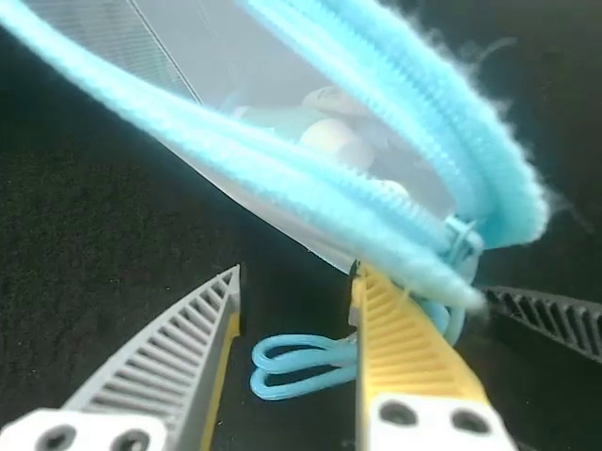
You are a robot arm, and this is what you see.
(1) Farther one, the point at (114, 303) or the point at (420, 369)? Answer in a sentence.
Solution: Of the pair the point at (114, 303) and the point at (420, 369), the one farther out is the point at (114, 303).
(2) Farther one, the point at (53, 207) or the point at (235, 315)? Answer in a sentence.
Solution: Of the pair the point at (53, 207) and the point at (235, 315), the one farther out is the point at (53, 207).
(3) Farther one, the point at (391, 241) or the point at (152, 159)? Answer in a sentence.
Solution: Of the pair the point at (391, 241) and the point at (152, 159), the one farther out is the point at (152, 159).
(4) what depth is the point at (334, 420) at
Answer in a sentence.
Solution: The distance from the camera to the point at (334, 420) is 22.1 centimetres.
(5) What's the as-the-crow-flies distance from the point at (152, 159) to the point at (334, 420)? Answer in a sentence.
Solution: Between the point at (152, 159) and the point at (334, 420), the distance is 20.5 centimetres.
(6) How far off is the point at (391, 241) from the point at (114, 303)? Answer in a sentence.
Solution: As the crow flies, the point at (114, 303) to the point at (391, 241) is 21.1 centimetres.
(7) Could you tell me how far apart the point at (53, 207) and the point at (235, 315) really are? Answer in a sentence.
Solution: A string stretched from the point at (53, 207) to the point at (235, 315) would measure 22.3 centimetres.
